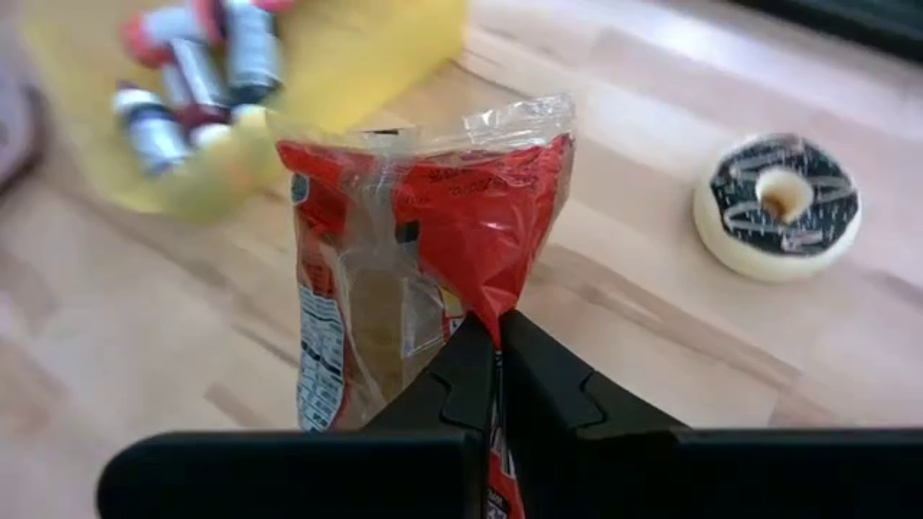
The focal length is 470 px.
To keep the donut seen at (776, 208) in the shot while discarding one half, right or left, which half goes? Answer: left
Would the donut seen at (776, 208) appear on the left or right if this photo were shown mirrored? Answer: left
